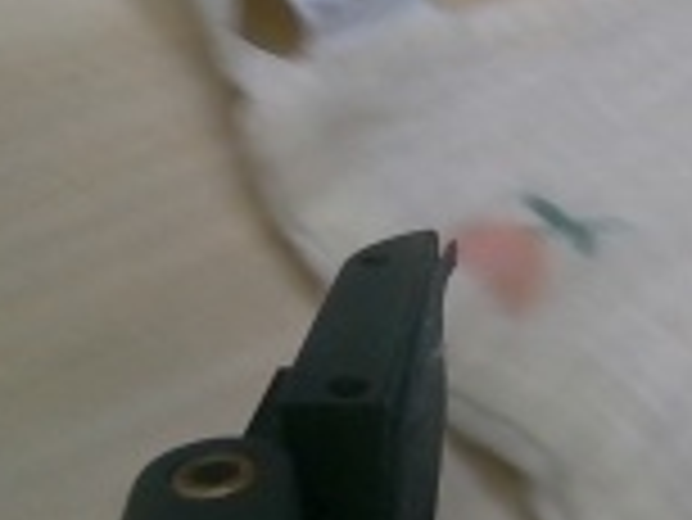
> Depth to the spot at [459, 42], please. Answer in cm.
About 17.3 cm.
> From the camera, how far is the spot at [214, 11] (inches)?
About 6.7 in.
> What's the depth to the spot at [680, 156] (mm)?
About 166 mm.
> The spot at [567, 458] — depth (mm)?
About 133 mm.
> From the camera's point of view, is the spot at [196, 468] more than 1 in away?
Yes.
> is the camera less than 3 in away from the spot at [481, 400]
No.
